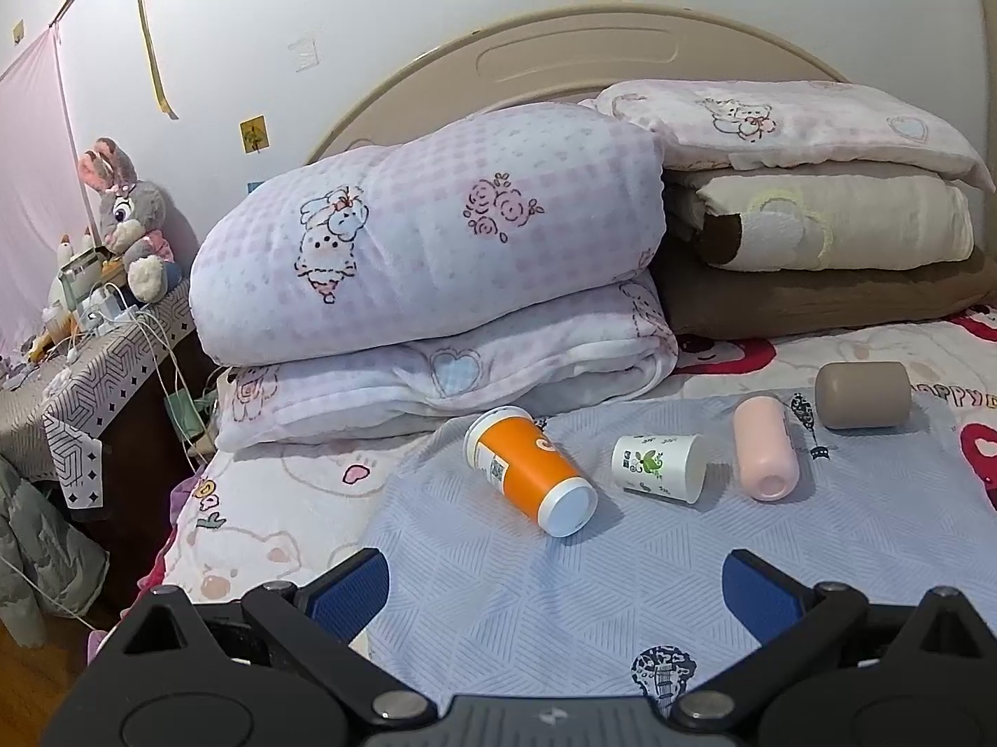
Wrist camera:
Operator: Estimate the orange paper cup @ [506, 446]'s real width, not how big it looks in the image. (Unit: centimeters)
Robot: Approximately 6.7 centimeters.
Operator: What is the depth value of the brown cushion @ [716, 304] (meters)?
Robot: Approximately 0.702 meters.
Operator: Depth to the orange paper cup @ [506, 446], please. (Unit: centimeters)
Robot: Approximately 50.8 centimeters.
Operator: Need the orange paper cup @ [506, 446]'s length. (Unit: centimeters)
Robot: Approximately 15.3 centimeters.
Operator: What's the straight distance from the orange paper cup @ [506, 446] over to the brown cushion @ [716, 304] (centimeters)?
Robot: Approximately 39.1 centimeters.
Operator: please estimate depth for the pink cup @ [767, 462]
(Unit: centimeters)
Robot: Approximately 45.6 centimeters.
